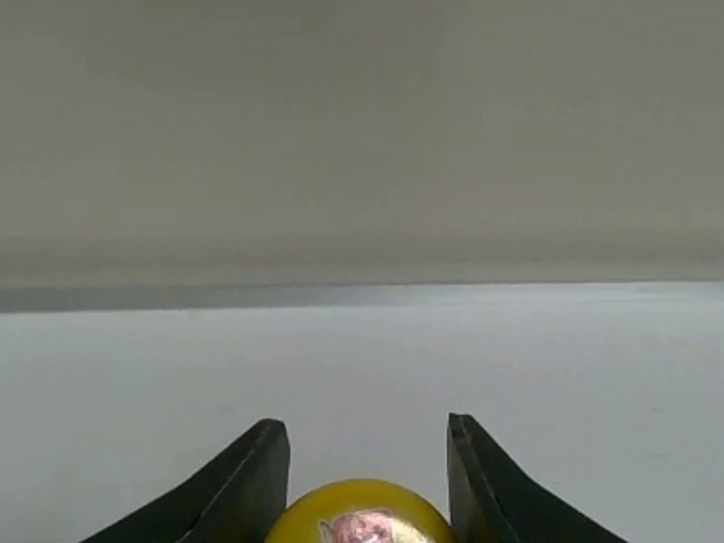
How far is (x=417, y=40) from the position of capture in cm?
39.6

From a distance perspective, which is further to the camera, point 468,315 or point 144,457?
point 468,315

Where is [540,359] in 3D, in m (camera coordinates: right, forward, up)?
(0.119, 0.489, -0.059)

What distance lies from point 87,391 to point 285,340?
13.6 centimetres

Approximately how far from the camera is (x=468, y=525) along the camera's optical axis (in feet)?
0.33

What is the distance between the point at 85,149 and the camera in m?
0.47

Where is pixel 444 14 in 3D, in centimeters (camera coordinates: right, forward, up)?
(4.2, 38.4, 12.9)

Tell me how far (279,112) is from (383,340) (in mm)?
167

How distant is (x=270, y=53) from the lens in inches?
16.03

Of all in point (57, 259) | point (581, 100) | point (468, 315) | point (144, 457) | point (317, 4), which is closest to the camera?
point (317, 4)

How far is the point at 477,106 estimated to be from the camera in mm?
428

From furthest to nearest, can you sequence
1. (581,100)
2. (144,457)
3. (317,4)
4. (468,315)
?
(468,315)
(144,457)
(581,100)
(317,4)

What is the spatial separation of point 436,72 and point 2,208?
309 millimetres

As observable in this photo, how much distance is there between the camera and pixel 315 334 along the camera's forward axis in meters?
0.51

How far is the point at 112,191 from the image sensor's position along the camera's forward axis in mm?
496

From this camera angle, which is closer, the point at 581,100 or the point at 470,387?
the point at 581,100

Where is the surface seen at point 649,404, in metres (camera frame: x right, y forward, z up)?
(0.184, 0.461, -0.085)

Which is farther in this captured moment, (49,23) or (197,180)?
(197,180)

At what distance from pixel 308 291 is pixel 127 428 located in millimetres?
156

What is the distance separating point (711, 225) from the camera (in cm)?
49.4

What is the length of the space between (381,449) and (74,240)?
10.55 inches

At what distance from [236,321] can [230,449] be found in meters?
0.41

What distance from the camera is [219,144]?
1.509 ft
